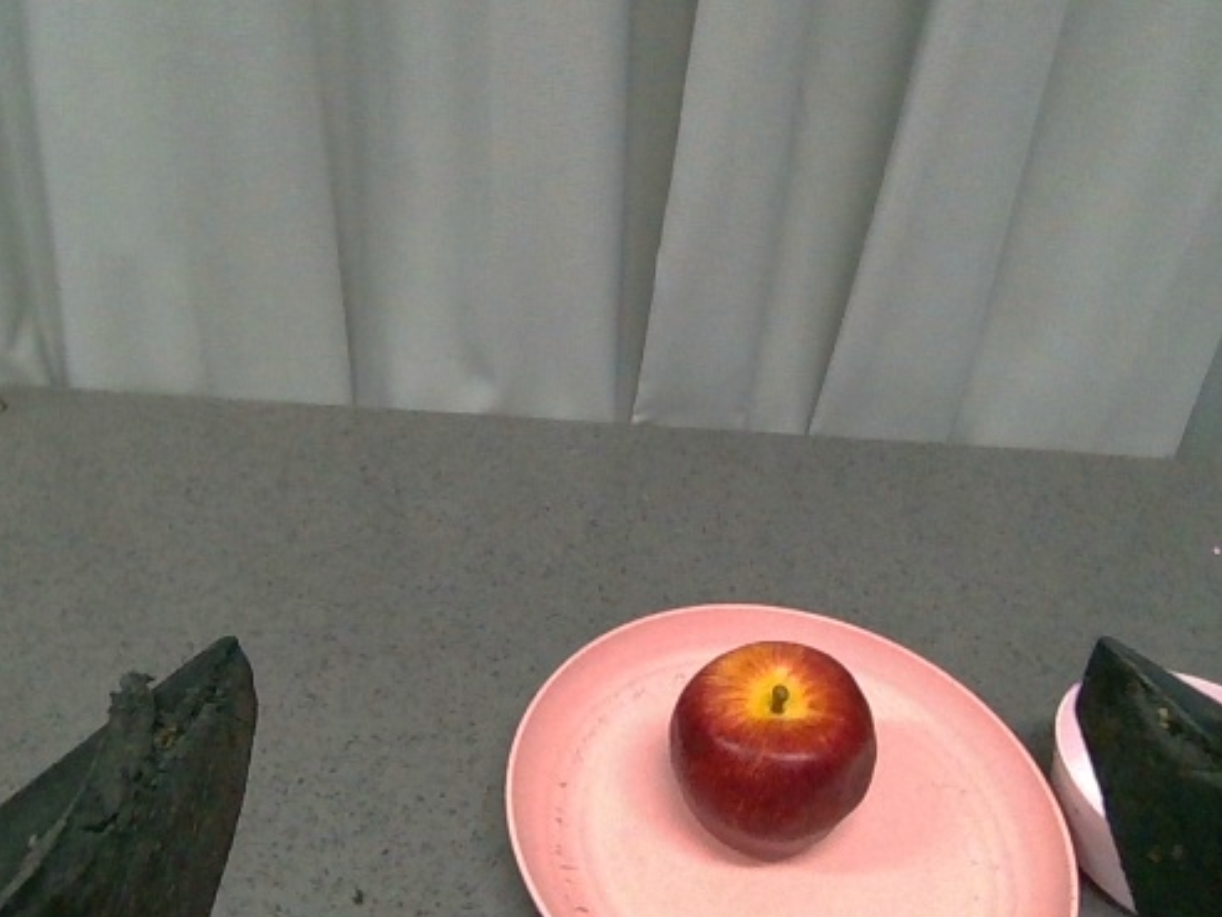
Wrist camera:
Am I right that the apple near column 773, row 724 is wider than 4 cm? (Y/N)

Y

